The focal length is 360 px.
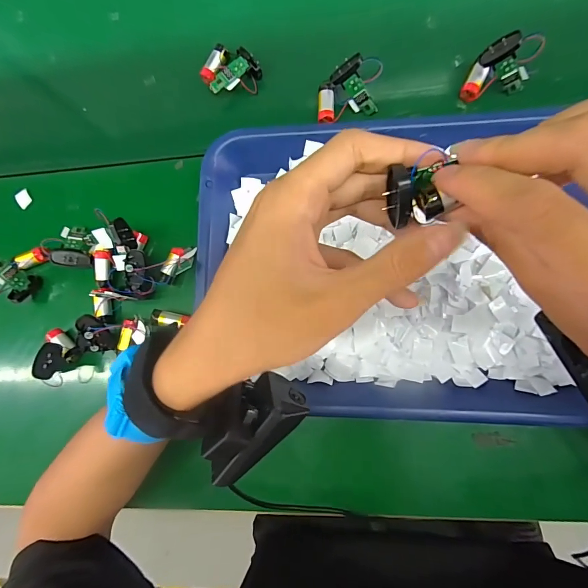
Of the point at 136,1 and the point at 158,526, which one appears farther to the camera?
the point at 158,526

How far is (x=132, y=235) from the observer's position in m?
0.34

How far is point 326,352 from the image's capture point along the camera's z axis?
0.32 meters

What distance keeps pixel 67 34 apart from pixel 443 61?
0.41 m

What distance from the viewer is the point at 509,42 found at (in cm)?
29.9

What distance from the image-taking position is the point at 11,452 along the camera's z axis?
0.36 metres

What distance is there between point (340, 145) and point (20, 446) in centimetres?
41.7

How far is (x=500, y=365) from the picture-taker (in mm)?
298

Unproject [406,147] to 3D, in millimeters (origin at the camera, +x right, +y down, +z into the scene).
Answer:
(50, -65, 159)

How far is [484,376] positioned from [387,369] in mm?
79

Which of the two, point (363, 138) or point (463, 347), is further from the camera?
point (463, 347)

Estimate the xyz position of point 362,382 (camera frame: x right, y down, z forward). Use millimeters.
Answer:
(59, 77, 311)

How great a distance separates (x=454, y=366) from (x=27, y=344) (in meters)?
0.42

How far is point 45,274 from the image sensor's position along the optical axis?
38.1 centimetres

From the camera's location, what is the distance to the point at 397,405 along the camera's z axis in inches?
11.54

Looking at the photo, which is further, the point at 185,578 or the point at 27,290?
the point at 185,578

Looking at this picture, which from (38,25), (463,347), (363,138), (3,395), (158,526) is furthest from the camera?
(158,526)

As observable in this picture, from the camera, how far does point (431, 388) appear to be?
30.2 centimetres

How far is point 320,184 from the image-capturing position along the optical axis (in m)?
0.15

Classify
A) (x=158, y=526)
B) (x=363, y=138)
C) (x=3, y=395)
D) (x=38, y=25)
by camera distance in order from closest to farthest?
1. (x=363, y=138)
2. (x=3, y=395)
3. (x=38, y=25)
4. (x=158, y=526)

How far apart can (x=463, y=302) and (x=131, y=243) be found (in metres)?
0.30

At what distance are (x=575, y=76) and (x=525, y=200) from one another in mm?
329

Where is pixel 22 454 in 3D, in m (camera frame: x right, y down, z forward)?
(-0.271, 0.160, 0.358)
